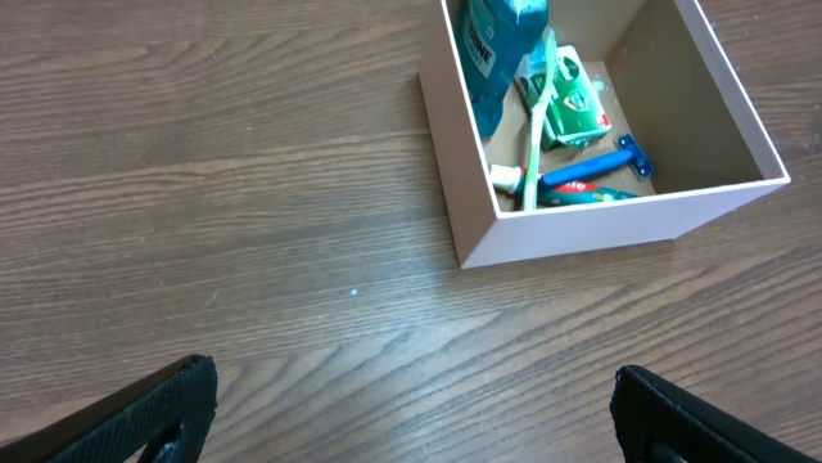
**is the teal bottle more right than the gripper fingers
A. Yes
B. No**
A

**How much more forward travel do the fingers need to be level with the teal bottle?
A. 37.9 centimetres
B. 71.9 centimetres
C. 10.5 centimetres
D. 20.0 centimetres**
D

